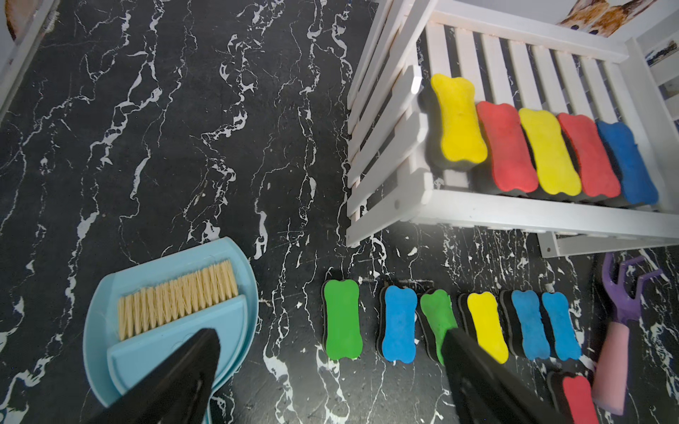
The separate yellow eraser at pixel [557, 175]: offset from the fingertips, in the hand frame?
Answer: Right by 16.5 cm; up by 2.9 cm; forward by 10.2 cm.
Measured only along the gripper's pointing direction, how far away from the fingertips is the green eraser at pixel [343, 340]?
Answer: Roughly 9.7 cm.
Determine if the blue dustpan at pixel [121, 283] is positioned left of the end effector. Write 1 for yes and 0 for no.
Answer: 1
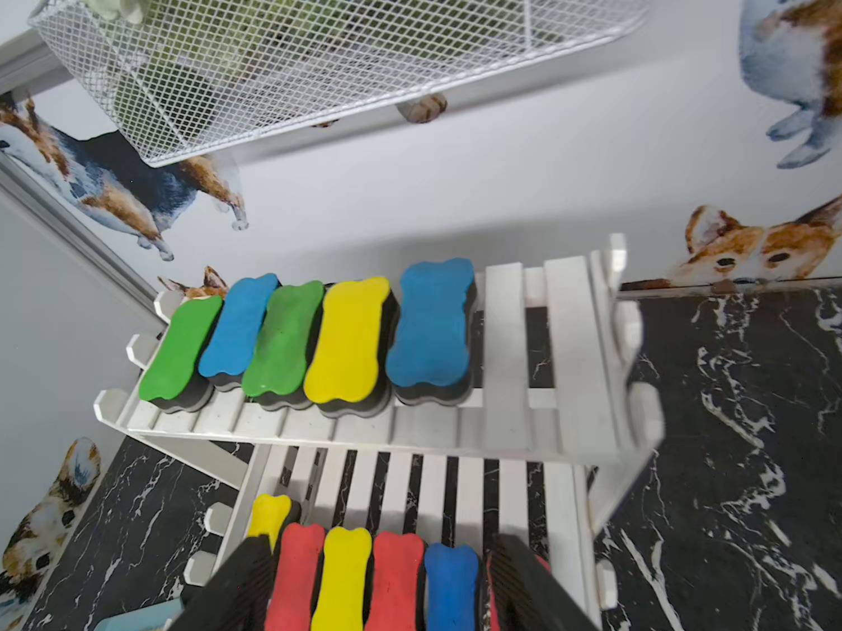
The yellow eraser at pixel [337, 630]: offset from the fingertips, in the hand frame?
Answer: Left by 3.2 cm; down by 19.0 cm; forward by 8.3 cm.
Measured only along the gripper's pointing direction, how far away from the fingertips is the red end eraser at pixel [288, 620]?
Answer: Roughly 9.4 cm.
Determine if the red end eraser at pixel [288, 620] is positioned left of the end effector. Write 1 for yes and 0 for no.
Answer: 1
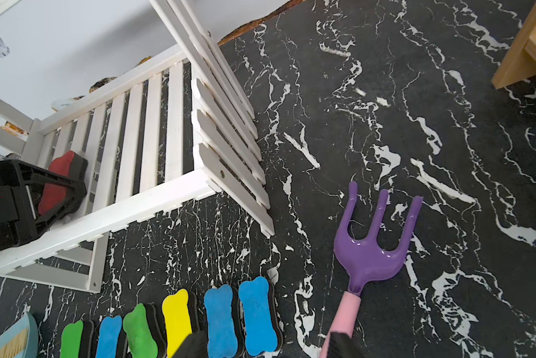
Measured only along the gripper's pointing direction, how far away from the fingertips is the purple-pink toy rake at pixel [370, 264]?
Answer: Roughly 15.8 cm.
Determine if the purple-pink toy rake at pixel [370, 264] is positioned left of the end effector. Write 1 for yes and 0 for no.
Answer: 0
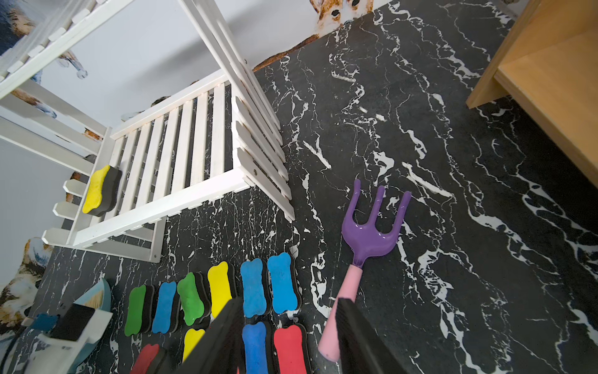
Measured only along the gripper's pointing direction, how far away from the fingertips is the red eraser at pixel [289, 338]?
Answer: Roughly 9.3 cm.
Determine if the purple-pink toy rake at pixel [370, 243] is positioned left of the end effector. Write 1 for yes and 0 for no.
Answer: 0
